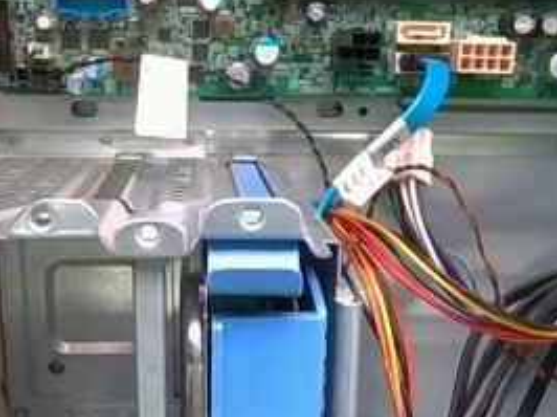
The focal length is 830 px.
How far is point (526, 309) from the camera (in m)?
0.261
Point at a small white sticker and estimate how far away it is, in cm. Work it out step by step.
Location: (164, 78)
Opposite edges: (159, 137), (166, 58)
Span in pixels = sqrt((166 - 159)**2 + (137 - 58)**2) = 79 px
Real span ~ 2.2 cm
Distance = focal length * real span / span in pixels = 830 * 2.2 / 79 = 23.1 cm
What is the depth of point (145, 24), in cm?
27.0
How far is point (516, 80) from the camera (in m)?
0.282
